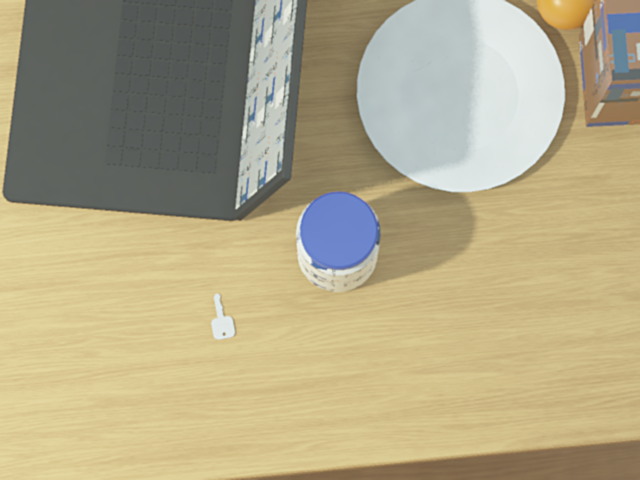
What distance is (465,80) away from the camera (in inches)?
75.54

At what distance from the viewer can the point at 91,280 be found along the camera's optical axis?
188.4 centimetres

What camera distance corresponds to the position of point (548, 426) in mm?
1857

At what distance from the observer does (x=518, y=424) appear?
6.092 feet

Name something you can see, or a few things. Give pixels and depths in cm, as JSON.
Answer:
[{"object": "plate", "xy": [460, 92], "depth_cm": 191.6}, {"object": "key", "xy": [222, 322], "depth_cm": 187.3}]

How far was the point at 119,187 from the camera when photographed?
188.9cm

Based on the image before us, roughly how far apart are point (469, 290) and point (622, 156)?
20.9cm

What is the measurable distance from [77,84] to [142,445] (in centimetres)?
37.1

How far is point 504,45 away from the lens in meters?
1.922

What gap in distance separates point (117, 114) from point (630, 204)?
52.6cm

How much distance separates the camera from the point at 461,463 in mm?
2718

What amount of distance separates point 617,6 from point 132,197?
0.514 metres

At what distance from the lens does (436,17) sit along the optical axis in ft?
6.309

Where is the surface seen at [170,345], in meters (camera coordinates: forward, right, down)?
(1.871, -0.149, 0.105)

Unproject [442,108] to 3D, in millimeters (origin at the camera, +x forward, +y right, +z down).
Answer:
(1913, 125, -134)
